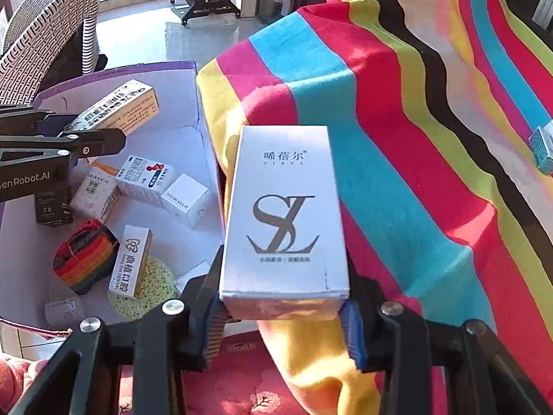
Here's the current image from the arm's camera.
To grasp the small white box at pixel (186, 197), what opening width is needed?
48 millimetres
